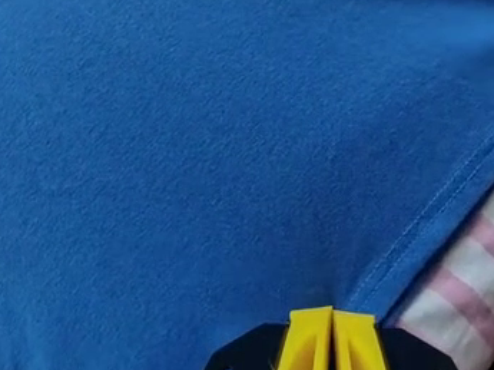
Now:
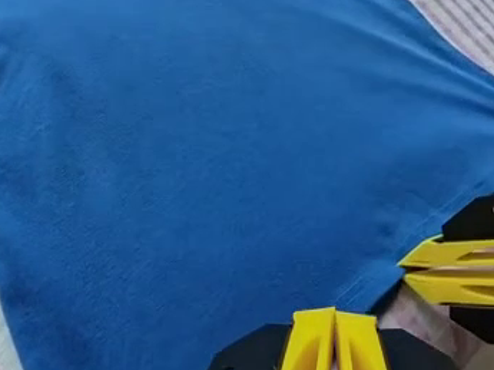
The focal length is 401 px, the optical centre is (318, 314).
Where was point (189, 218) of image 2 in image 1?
[61, 335]
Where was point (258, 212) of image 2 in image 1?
[139, 302]
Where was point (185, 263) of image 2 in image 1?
out of view
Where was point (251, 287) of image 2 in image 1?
out of view
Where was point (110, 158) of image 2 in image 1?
out of view
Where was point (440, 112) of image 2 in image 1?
[418, 19]
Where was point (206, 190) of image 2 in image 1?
[69, 288]
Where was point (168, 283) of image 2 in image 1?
out of view
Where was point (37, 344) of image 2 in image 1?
out of view
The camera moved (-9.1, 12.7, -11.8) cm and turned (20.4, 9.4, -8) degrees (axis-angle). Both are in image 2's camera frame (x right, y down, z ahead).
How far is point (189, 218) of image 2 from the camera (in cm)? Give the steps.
Same point in image 1: (61, 335)
Lens distortion: too large to triangulate
Depth by eye ≈ 28.4 cm
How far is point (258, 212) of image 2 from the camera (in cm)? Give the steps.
Same point in image 1: (139, 302)
Lens distortion: too large to triangulate
Depth by eye ≈ 30.4 cm
